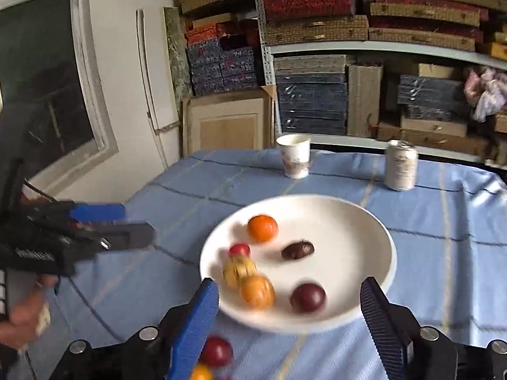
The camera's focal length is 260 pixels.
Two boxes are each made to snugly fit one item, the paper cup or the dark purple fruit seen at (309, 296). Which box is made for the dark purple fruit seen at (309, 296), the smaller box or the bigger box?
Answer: the smaller box
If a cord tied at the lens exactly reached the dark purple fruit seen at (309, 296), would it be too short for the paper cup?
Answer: yes
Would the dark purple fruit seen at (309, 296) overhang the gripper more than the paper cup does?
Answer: no
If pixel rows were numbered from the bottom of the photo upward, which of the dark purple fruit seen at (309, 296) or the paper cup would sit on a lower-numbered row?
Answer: the dark purple fruit
